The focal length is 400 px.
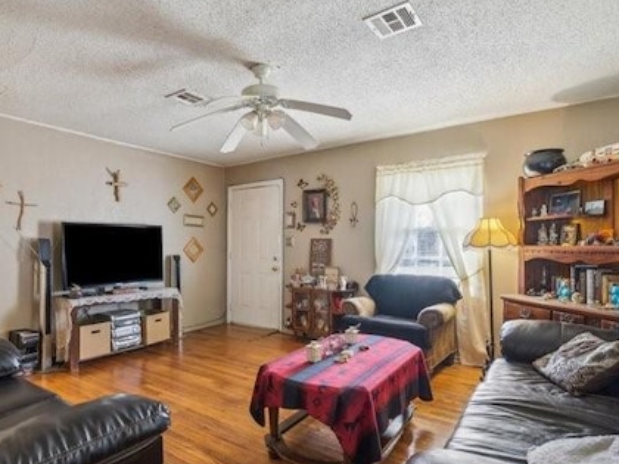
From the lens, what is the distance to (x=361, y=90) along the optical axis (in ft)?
10.6

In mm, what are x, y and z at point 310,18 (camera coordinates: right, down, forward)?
(-8, -1118, 2172)

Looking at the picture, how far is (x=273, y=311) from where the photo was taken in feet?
17.9

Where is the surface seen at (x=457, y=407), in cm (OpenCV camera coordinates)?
(106, 128, 296)

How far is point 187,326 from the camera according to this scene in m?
5.31

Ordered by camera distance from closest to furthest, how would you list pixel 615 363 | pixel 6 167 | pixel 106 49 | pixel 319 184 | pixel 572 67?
pixel 615 363, pixel 106 49, pixel 572 67, pixel 6 167, pixel 319 184

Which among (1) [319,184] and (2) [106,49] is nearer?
(2) [106,49]

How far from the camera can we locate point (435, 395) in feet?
10.5

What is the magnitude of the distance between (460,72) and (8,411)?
10.8 ft

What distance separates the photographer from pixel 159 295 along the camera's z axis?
4357 millimetres

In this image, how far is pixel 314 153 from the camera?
521 cm

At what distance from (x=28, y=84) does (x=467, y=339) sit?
4397 mm

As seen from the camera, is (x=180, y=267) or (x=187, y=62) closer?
(x=187, y=62)

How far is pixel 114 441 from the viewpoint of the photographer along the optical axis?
116cm

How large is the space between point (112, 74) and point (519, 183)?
337cm

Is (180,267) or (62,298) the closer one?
(62,298)

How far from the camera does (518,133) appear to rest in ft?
12.9

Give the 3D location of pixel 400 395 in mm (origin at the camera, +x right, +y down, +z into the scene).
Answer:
(513, 952, 2332)

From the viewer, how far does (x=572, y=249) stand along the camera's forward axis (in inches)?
130

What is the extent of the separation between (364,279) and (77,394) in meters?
3.13

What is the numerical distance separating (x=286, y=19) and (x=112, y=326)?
3335mm

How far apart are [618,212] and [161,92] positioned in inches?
148

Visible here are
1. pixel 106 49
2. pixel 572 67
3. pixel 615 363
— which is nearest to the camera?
pixel 615 363
